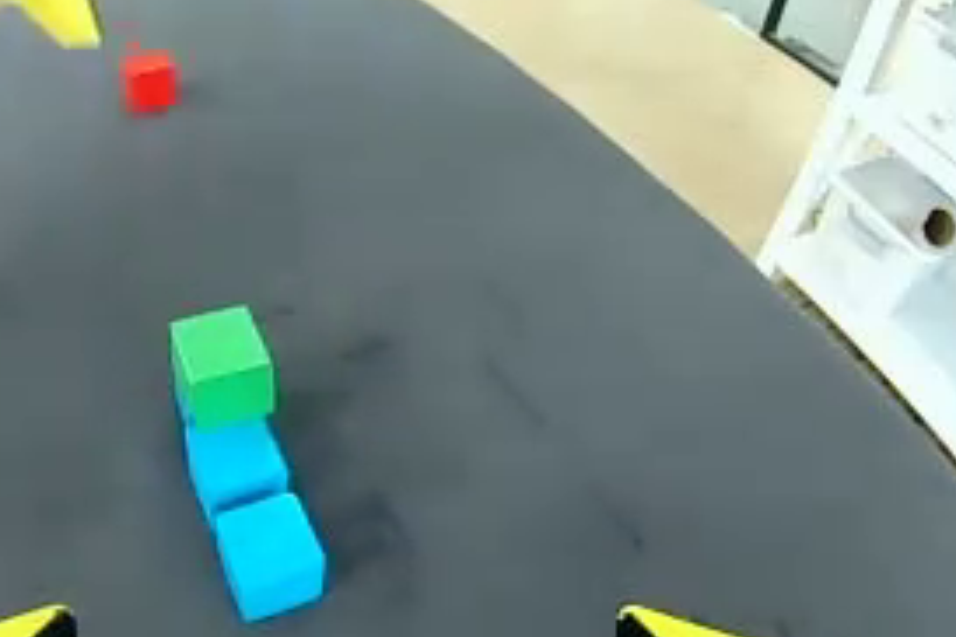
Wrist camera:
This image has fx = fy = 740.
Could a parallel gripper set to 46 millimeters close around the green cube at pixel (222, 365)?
Yep.
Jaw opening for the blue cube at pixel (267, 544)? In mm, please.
32 millimeters.
